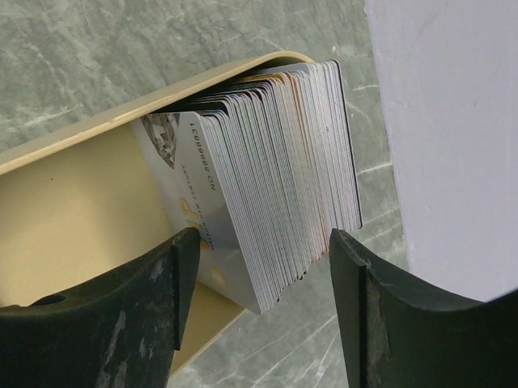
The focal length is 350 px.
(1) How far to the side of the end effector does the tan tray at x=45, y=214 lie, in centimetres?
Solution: 8.5 to the left
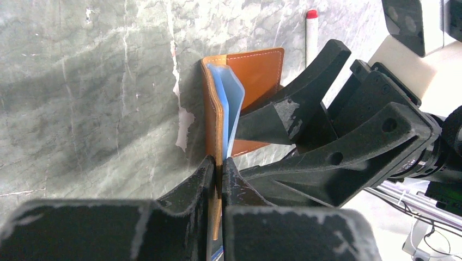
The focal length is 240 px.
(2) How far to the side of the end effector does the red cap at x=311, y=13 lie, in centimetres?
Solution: 10.0 to the right
